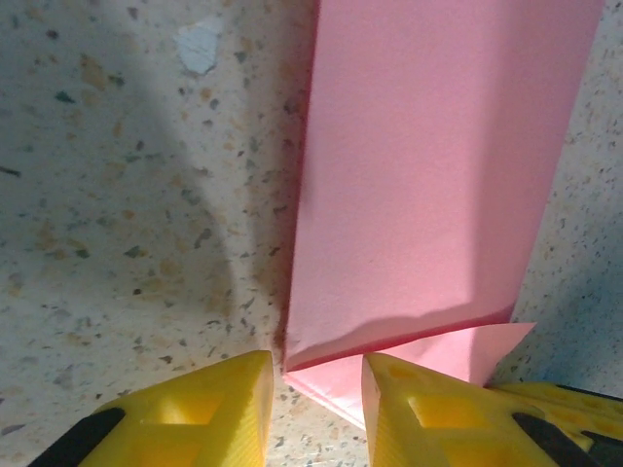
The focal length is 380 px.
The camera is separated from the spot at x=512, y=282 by 5.5 inches.
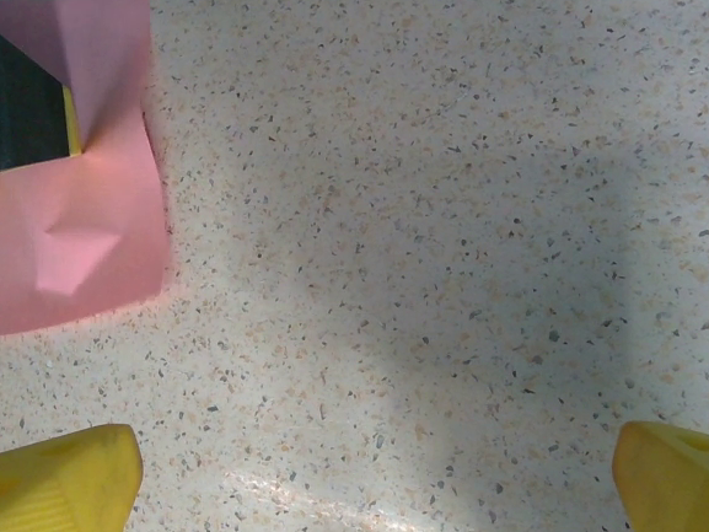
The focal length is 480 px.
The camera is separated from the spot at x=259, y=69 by 9.2 inches.
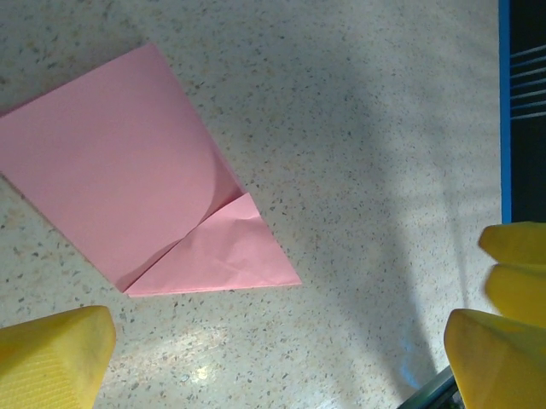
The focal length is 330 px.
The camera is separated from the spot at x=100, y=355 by 3.5 inches.
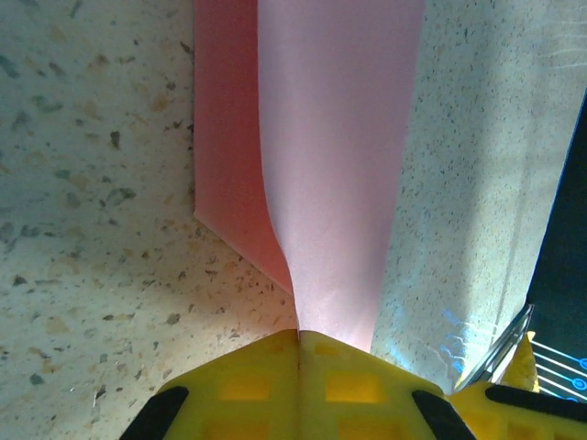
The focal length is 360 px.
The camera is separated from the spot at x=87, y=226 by 2.9 inches.
